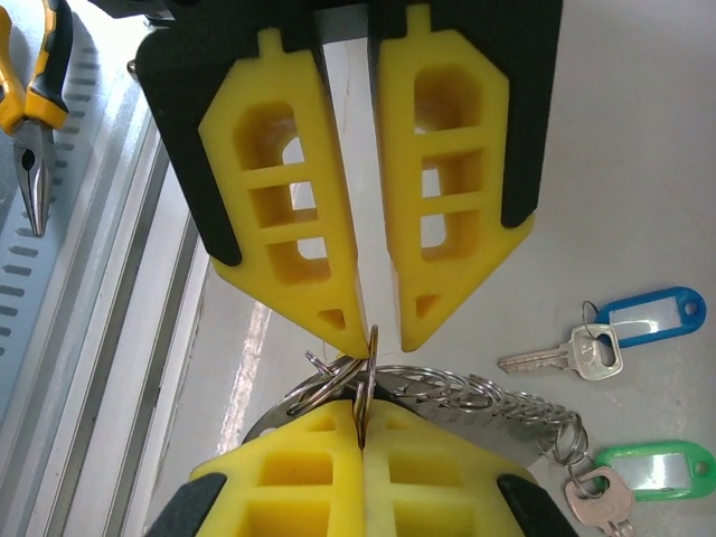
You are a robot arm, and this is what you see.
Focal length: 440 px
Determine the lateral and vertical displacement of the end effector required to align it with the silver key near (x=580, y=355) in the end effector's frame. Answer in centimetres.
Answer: Right by 10.0 cm, down by 5.3 cm.
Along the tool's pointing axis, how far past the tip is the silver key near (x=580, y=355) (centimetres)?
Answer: Around 9.3 cm.
